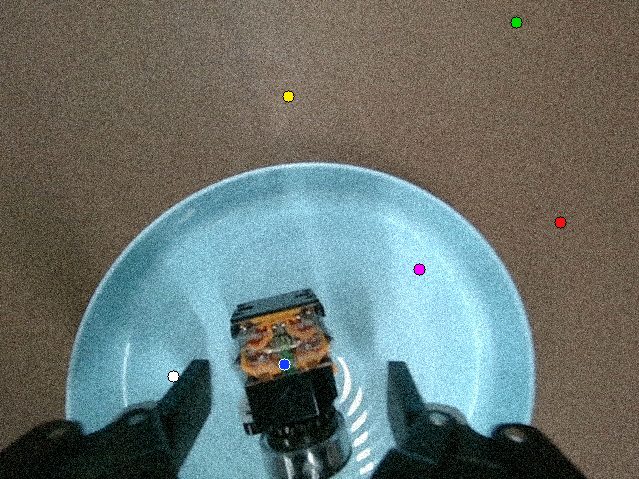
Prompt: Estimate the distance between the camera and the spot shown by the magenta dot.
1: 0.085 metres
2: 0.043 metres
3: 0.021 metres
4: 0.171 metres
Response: 4

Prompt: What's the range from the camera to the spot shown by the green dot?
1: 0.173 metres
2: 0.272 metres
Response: 1

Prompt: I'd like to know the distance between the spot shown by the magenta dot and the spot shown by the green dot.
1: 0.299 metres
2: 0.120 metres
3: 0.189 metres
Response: 2

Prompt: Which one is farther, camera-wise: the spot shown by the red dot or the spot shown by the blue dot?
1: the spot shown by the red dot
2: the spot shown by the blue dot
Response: 1

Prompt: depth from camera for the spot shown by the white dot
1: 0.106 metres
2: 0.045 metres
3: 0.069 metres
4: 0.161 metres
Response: 4

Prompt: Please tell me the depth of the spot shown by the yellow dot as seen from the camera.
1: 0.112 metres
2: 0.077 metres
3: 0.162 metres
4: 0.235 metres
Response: 3

